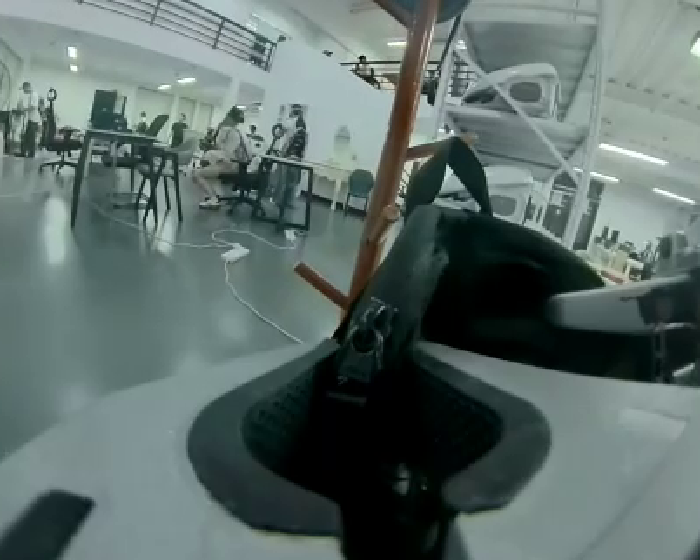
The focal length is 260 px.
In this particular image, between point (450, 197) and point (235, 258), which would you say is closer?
point (450, 197)

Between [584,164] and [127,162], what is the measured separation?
3.351m

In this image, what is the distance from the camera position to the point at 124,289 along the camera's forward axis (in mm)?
1230

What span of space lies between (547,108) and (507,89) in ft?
0.533

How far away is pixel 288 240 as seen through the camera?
2473 millimetres

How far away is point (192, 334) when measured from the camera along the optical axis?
1130mm

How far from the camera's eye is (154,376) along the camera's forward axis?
2.913 ft

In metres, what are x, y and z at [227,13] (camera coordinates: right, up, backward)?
(-2.772, 5.400, -3.422)

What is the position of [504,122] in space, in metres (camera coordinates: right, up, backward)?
(0.601, 0.581, -0.788)

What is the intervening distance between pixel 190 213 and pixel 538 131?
2.942m

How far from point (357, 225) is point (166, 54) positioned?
4960 mm

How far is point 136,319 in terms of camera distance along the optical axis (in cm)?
109.0

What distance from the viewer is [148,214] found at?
7.037 ft

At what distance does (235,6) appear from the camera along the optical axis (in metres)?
3.423

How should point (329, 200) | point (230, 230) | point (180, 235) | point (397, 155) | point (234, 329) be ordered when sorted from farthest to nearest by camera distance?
1. point (329, 200)
2. point (230, 230)
3. point (180, 235)
4. point (234, 329)
5. point (397, 155)

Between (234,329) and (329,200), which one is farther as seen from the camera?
(329,200)

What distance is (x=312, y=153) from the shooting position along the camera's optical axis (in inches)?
180.00
